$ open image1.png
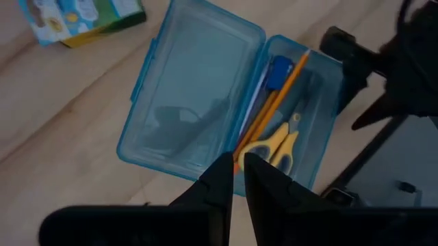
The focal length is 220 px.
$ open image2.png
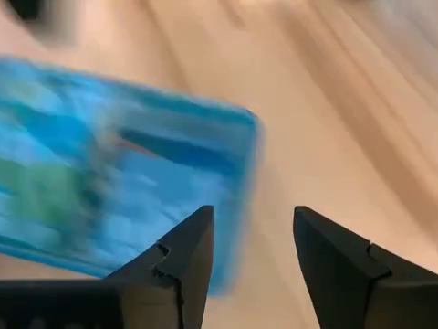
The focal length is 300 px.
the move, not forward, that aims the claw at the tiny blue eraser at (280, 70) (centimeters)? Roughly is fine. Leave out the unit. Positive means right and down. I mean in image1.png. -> (+7, -2)
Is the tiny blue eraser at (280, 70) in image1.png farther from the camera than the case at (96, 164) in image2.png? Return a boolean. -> true
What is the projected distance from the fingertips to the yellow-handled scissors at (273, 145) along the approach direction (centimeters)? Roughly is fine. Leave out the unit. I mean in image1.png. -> 19
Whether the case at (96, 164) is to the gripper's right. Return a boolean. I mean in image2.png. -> false
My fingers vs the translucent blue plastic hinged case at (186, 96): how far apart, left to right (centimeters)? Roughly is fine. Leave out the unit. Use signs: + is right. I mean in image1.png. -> -6
